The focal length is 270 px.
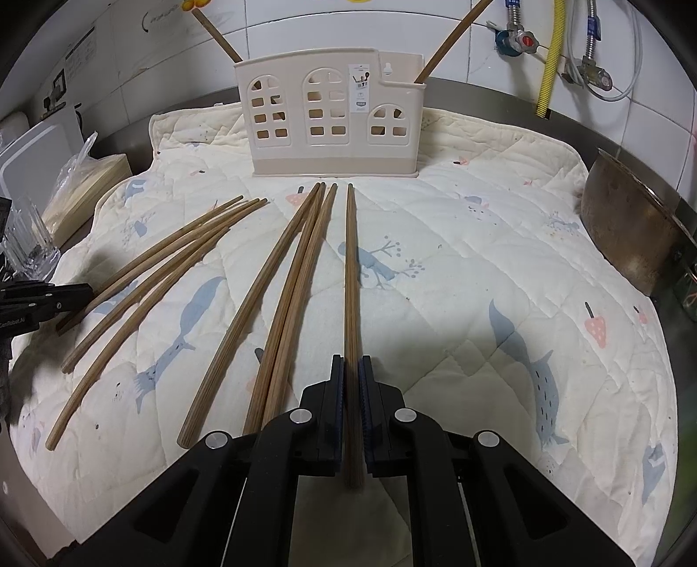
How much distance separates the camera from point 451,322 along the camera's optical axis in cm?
14.4

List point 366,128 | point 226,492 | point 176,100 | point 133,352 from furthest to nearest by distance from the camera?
point 176,100 → point 366,128 → point 133,352 → point 226,492

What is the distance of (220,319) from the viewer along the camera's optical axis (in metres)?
0.15

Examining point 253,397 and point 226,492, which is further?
point 253,397

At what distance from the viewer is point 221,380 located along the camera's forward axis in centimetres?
12.1

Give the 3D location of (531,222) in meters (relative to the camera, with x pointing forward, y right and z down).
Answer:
(0.222, 0.183, -0.064)

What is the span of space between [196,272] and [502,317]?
211 mm

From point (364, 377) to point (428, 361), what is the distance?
1.72 inches

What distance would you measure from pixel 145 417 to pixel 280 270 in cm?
12.7

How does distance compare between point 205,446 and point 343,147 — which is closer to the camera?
point 205,446

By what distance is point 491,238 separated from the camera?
0.657 ft

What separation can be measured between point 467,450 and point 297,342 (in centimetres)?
9.9

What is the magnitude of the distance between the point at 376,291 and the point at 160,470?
158mm

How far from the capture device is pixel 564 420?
9.4 cm

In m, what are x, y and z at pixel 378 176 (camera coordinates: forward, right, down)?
(0.277, 0.033, -0.116)

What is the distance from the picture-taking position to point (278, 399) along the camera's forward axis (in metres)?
0.11

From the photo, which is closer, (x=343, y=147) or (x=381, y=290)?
(x=381, y=290)

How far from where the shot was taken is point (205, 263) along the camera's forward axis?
0.612ft

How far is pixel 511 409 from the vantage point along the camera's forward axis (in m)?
0.10

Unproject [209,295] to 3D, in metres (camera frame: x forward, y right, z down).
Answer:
(0.163, -0.092, 0.007)

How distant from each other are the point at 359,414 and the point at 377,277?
0.288 ft

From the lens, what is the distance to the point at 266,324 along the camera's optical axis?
14.6cm

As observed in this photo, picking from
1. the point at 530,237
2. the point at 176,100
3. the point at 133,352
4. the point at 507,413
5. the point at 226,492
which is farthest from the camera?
the point at 176,100
